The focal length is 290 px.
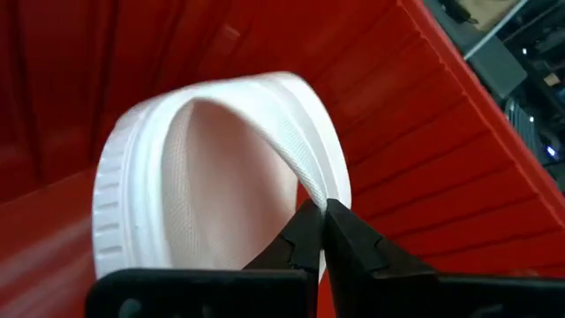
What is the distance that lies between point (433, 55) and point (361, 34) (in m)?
0.063

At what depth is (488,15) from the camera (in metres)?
0.782

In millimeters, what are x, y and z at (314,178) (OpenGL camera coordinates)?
(11, -6, -108)

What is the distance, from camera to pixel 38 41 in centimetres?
11.7

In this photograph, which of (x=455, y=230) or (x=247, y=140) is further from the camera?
(x=455, y=230)

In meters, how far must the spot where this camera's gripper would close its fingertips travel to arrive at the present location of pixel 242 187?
0.051

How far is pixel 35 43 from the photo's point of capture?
0.384 feet

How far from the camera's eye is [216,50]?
20.8cm

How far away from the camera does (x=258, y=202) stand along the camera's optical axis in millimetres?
149

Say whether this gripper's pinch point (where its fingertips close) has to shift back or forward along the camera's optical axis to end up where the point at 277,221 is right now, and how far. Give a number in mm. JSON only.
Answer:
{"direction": "forward", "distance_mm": 37}

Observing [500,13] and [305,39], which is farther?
[500,13]

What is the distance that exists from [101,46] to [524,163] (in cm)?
29.4

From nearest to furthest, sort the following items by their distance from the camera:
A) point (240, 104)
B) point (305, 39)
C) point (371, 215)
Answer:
point (240, 104) < point (305, 39) < point (371, 215)

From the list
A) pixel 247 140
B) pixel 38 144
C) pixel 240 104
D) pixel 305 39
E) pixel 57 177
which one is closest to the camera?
pixel 240 104

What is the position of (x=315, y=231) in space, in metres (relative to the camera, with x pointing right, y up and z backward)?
(0.008, -0.019, -0.076)

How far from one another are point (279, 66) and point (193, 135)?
18.4 centimetres

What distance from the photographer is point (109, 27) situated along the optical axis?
13.3 cm

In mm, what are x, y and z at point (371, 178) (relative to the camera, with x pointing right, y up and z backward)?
(90, -18, -300)

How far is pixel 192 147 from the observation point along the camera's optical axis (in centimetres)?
12.7

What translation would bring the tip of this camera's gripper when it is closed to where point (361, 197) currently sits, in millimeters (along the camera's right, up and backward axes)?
(74, -20, -206)

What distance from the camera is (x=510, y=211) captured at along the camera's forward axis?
0.236 metres

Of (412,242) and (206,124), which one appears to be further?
(412,242)

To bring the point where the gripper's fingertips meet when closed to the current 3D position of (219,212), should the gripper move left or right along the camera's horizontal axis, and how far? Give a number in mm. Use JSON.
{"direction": "left", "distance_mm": 43}

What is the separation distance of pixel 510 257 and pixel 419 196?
0.295 ft

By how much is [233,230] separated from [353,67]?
7.62 inches

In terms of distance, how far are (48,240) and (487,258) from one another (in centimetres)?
35.7

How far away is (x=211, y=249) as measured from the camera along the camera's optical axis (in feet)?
0.450
